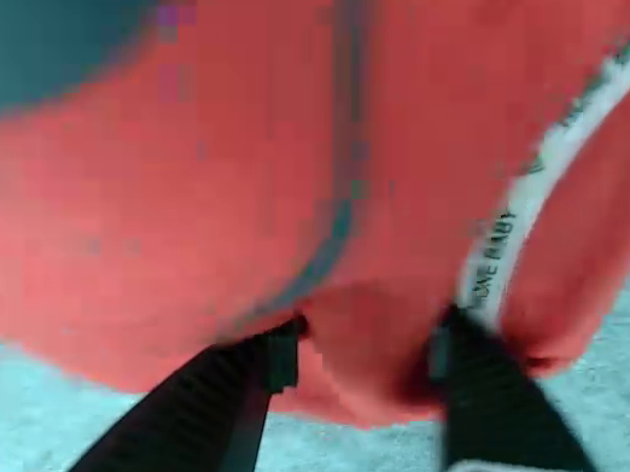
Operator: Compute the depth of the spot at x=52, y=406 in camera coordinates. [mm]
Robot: 151mm
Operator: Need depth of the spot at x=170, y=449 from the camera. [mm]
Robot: 87mm
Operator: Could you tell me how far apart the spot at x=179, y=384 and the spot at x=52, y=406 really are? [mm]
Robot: 73mm
